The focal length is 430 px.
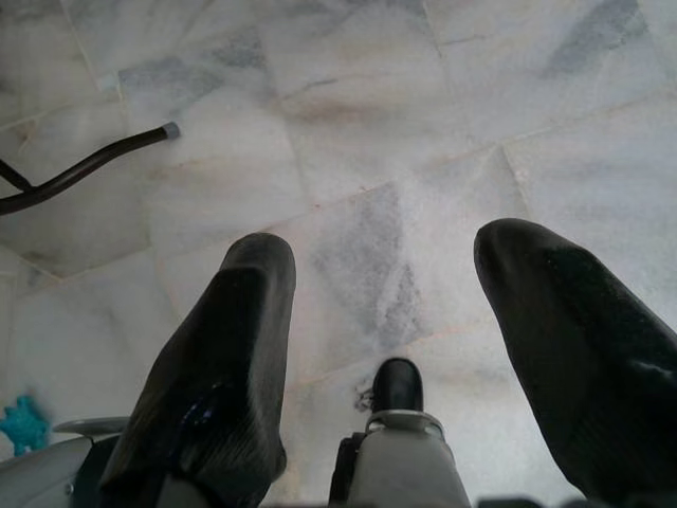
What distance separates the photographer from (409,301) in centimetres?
66.4

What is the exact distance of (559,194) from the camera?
2.196ft

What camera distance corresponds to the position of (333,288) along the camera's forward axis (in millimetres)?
681

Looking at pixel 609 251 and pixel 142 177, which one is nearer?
pixel 609 251

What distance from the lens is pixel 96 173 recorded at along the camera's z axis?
0.78m

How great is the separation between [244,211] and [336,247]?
16.8 centimetres

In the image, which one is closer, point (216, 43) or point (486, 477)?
point (486, 477)

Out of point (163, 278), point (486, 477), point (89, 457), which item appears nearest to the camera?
point (89, 457)

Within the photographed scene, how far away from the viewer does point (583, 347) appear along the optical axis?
61 mm

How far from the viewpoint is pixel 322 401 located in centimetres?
66.2

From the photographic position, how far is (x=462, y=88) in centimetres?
70.5

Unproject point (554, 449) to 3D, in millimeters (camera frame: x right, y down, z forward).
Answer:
(37, 34, 73)

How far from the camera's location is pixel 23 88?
846 mm

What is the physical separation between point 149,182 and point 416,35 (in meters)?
0.53

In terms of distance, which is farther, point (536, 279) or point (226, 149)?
point (226, 149)

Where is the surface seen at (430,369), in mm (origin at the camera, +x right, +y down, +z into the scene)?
(137, 180, 648)

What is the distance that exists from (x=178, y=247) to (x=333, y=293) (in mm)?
278

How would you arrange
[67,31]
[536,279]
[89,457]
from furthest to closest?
[67,31]
[89,457]
[536,279]

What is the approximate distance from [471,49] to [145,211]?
0.62m

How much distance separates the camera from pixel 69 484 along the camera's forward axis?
30.4 cm

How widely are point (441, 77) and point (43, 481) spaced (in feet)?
2.35

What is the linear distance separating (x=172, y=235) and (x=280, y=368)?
70.4 centimetres

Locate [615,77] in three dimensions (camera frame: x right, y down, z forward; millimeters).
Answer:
(445, -278, 688)
